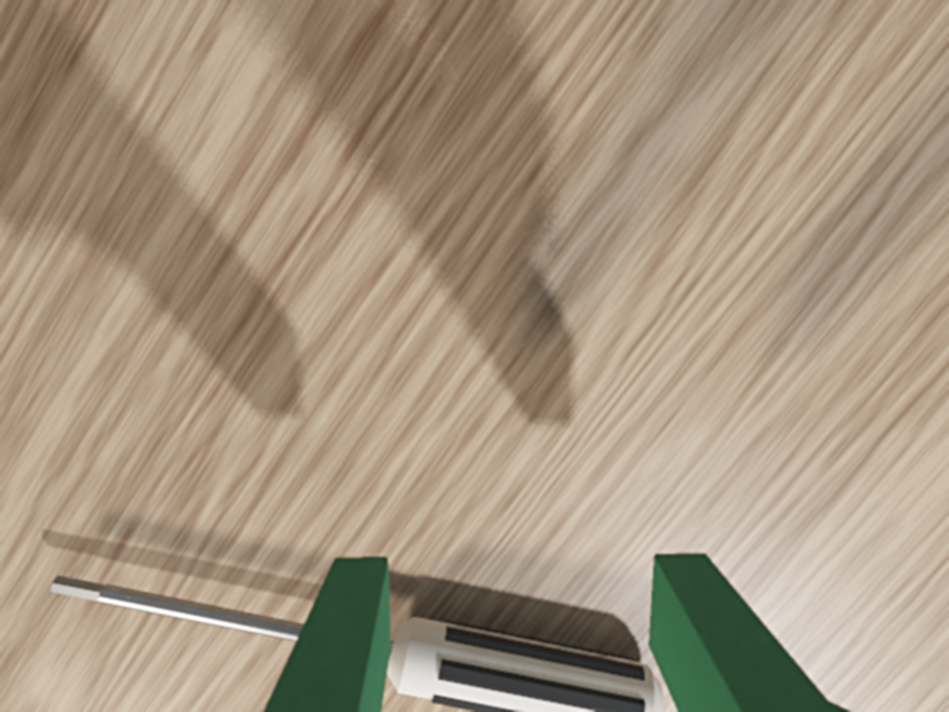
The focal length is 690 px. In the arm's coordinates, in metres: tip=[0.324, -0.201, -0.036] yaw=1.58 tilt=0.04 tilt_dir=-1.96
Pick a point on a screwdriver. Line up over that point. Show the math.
Screwdriver: at (447, 659)
Spot straight below the gripper: (511, 511)
Error right in the picture ~ -0.013 m
Error up in the picture ~ -0.026 m
Picture right, in the arm's axes = (cos(yaw), sin(yaw)) = (cos(1.58), sin(1.58)) = (-0.009, 1.000)
Picture up, in the arm's axes = (-sin(yaw), cos(yaw)) = (-1.000, -0.009)
Move = error right * picture right + error up * picture up = -0.013 * (-0.009, 1.000) + (-0.026) * (-1.000, -0.009) = (0.026, -0.013) m
New position = tip + move = (0.324, -0.201) + (0.026, -0.013) = (0.350, -0.214) m
Distance to move = sqrt(0.026**2 + (-0.013)**2) = 0.029 m
Already lined up (within 0.02 m)? 0.029 >= 0.02, so no
